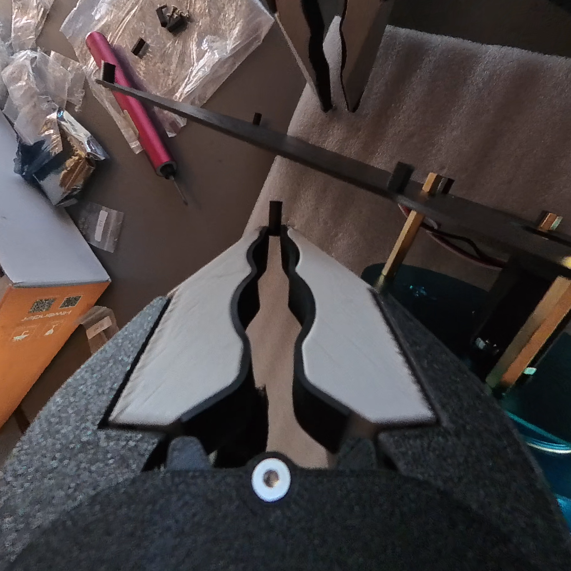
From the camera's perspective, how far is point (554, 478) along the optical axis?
10.7 centimetres

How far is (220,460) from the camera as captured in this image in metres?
0.27

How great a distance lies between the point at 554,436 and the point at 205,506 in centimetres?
10.0

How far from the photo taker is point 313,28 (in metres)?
0.19

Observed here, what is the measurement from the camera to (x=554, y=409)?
11.0 cm

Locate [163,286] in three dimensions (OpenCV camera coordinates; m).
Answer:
(-0.112, -0.001, 0.303)

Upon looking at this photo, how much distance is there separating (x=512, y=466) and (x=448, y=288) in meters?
0.12

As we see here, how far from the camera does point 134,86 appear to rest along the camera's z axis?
299 millimetres

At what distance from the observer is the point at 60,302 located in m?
0.29

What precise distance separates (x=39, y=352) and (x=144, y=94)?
0.980ft

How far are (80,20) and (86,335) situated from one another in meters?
0.32

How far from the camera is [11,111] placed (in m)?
0.36

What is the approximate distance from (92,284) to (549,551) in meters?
0.34

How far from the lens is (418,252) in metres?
0.22

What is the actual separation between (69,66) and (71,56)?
0.049 feet

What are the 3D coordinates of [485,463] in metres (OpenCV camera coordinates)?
(0.034, 0.030, 0.061)

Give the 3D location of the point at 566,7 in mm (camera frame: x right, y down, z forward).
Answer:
(167, -167, 193)

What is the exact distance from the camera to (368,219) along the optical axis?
0.744 ft
